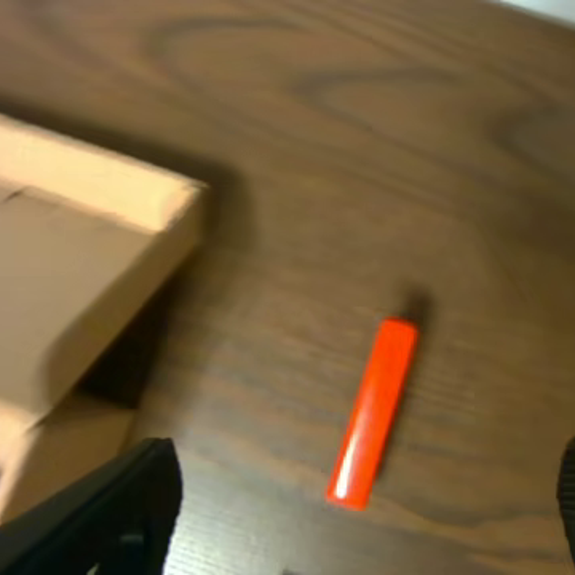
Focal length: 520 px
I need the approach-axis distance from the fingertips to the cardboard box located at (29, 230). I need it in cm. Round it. 20
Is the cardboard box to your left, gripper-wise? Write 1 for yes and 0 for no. 1
